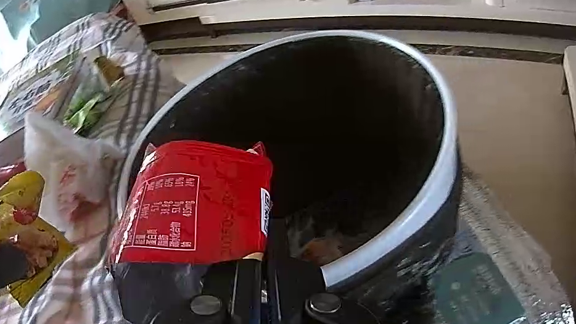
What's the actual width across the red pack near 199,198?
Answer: about 4.5 centimetres
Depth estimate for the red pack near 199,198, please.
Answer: about 11.3 centimetres
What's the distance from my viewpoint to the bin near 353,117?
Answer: about 29.1 centimetres
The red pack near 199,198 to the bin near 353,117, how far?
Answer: about 20.3 centimetres
